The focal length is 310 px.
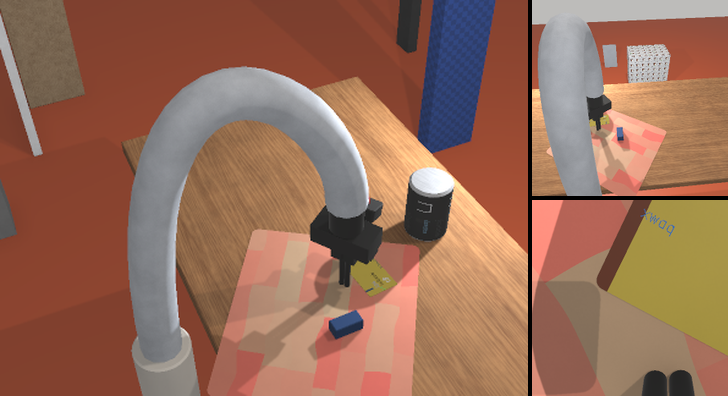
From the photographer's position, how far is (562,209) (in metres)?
0.112

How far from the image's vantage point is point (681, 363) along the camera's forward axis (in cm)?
11.5

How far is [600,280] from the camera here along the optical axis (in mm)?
113

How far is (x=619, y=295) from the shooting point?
11.3cm
